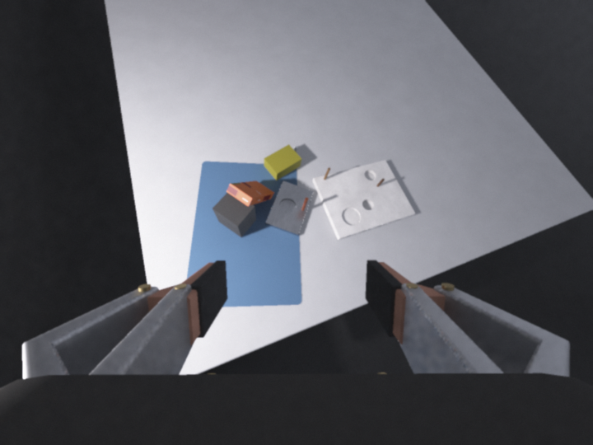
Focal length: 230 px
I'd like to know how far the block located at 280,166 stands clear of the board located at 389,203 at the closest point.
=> about 4.9cm
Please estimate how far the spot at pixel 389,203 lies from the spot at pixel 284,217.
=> about 25.5cm
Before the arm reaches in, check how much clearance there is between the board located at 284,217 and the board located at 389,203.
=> about 1.2cm
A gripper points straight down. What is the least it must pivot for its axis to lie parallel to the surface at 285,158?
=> about 90 degrees
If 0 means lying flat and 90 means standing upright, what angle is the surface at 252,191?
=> about 49 degrees
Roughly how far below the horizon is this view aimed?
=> about 68 degrees
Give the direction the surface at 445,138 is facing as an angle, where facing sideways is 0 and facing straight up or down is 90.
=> about 90 degrees
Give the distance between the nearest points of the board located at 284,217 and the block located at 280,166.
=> about 1.3cm
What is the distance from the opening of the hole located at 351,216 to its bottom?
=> about 0.5cm
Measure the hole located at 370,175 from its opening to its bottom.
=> about 0.9cm
